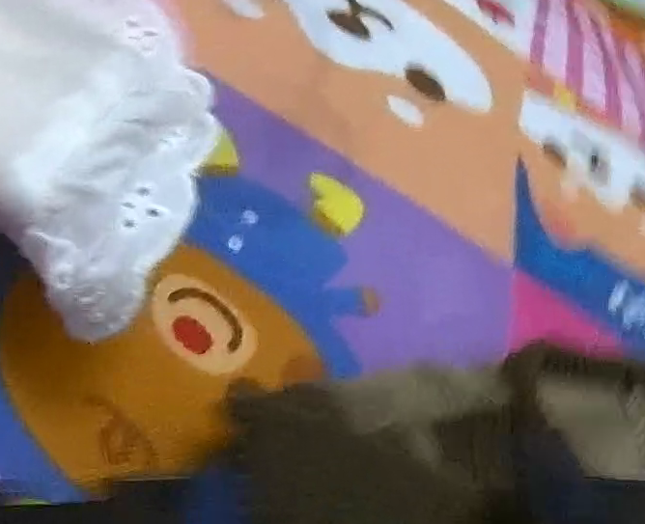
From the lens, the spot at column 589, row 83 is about 16.6 in away.
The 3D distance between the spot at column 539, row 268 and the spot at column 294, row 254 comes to 4.3 in.
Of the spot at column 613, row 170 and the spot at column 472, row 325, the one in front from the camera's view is the spot at column 472, row 325.
